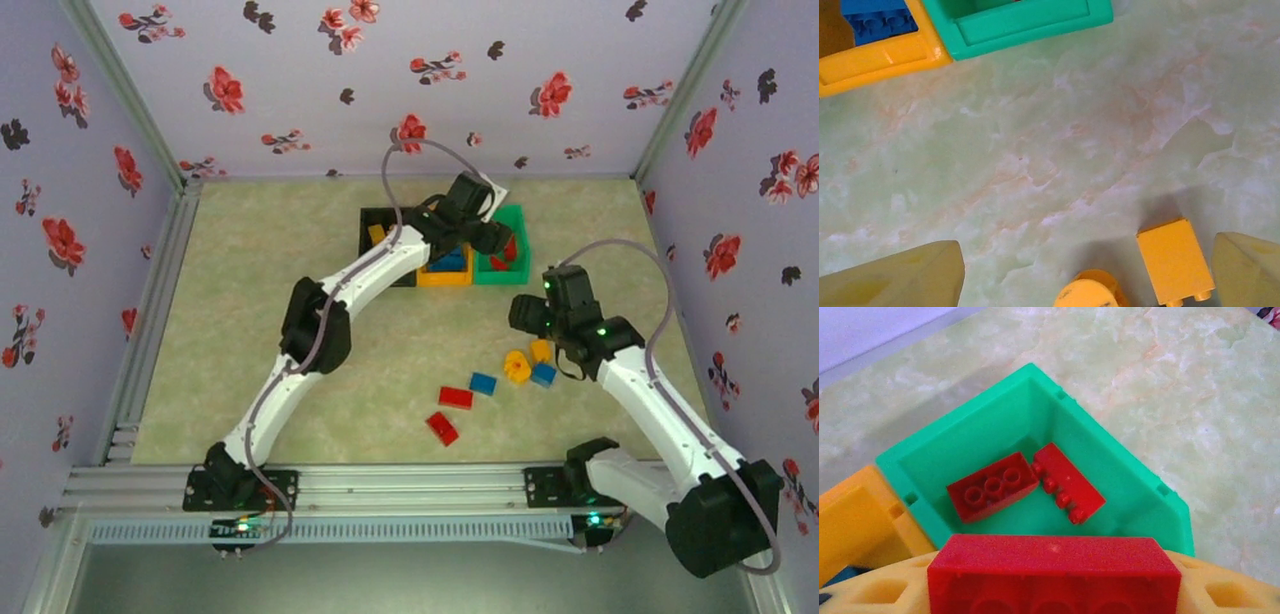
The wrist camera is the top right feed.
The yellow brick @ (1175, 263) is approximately 1.2 inches in width.
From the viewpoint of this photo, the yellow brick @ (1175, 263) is 7.3 inches away.
